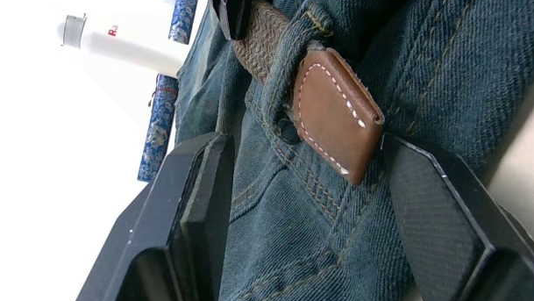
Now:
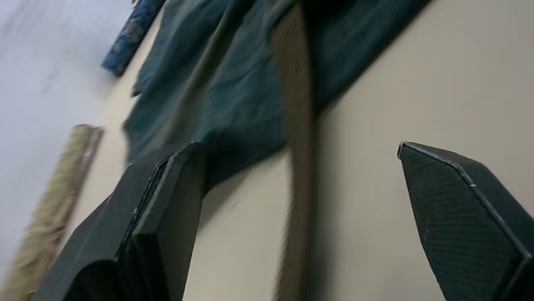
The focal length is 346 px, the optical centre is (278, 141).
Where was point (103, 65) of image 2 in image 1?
[139, 178]
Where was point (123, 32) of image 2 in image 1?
[147, 140]
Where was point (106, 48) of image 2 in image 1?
[138, 159]
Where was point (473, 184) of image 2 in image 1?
on the gripper
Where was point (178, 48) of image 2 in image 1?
hidden
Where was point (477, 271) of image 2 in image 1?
on the gripper
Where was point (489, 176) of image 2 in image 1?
on the gripper
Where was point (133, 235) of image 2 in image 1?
on the gripper
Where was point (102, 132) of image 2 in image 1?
hidden
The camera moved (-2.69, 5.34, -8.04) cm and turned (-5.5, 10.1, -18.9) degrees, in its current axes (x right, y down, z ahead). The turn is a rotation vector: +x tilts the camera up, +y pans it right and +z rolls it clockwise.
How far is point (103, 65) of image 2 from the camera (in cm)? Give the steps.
In image 1: (139, 178)
Lens distortion: small
With the camera's turn undone = (139, 178) rotated by (5.5, -10.1, 18.9) degrees = (63, 85)
Disparity in x = 63 − 103 = -40 px
Pixels from centre = 63 − 278 = -215 px
Depth = (focal length × move right − pixels from centre × move ahead) / disparity = (346 × (-2.69) − (-215) × (-8.04)) / (-40) = (-930.74 − 1728.6) / (-40) = -2659.34 / (-40) = 66.5 cm
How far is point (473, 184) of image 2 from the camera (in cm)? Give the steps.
In image 1: it moves with the camera, so can't triangulate
Depth ≈ 6.5 cm
